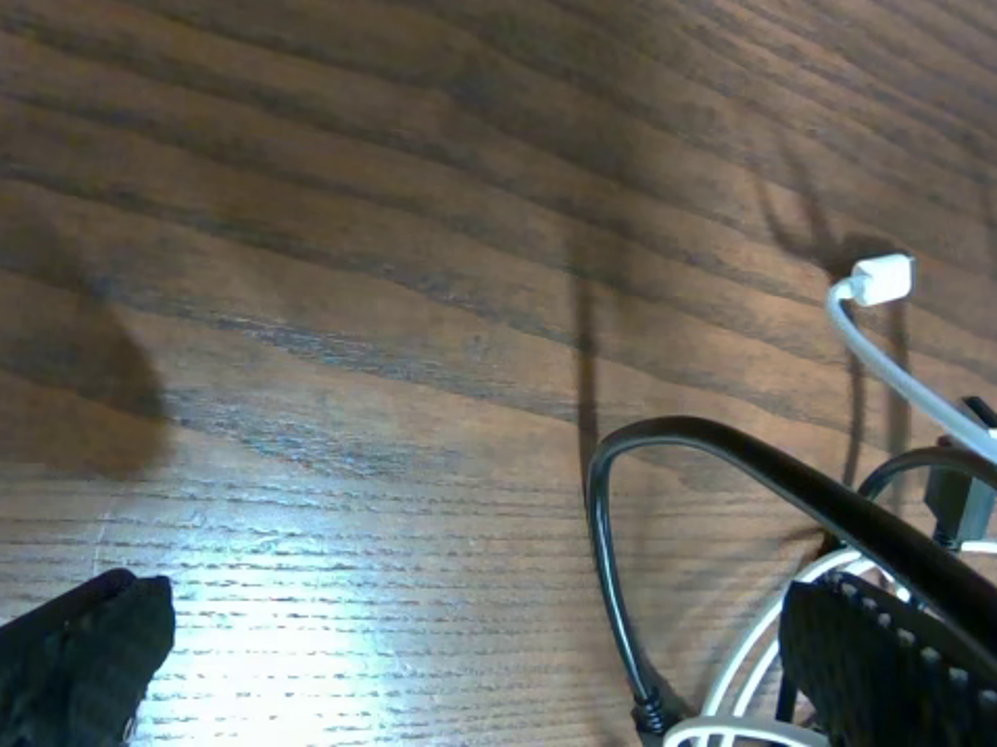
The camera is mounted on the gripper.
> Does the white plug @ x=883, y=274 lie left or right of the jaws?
Right.
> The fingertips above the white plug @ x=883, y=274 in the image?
Nope.
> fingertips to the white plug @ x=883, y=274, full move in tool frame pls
93 millimeters right, 24 millimeters up, 79 millimeters forward.
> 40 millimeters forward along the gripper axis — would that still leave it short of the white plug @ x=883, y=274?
Yep.
